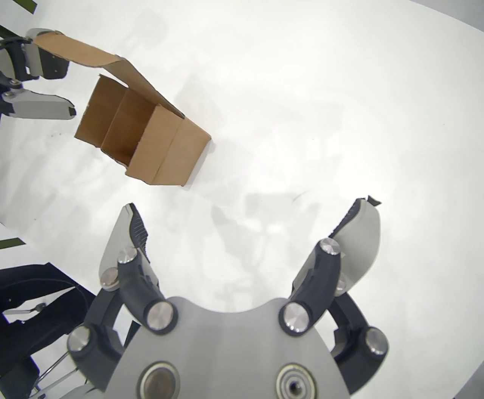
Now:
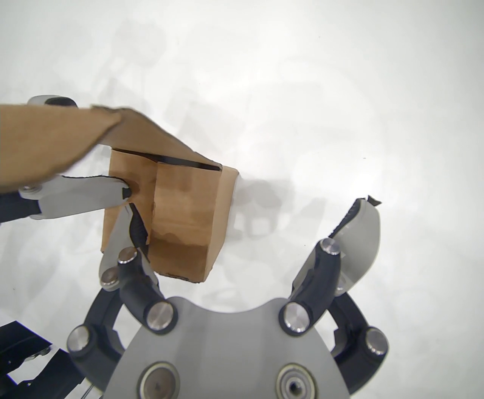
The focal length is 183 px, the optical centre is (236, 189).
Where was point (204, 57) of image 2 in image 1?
[208, 52]
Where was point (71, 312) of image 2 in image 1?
[79, 240]
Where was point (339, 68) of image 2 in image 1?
[305, 68]
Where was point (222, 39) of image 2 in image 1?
[223, 40]
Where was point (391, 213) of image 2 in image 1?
[334, 184]
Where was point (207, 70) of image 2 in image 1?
[209, 62]
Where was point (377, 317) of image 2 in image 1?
hidden
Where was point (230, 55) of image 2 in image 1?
[227, 52]
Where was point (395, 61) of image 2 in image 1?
[351, 66]
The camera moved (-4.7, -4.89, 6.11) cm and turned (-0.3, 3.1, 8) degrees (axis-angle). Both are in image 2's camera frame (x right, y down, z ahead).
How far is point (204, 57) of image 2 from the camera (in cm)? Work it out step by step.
Match in image 1: (208, 52)
Lens distortion: small
With the camera's turn undone = (208, 52) rotated by (0.3, -3.1, -8) degrees = (178, 55)
Disparity in x = 178 - 204 = -26 px
Pixels from centre = 178 - 236 = -58 px
Depth = (focal length × move right - pixels from centre × move ahead) / disparity = (183 × (-4.7) - (-58) × 6.11) / (-26) = (-860.1 - (-354.38)) / (-26) = -505.72 / (-26) = 19.5 cm
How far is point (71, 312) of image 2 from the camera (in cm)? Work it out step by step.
Match in image 1: (79, 240)
Lens distortion: too large to triangulate
Estimated depth ≈ 24.4 cm
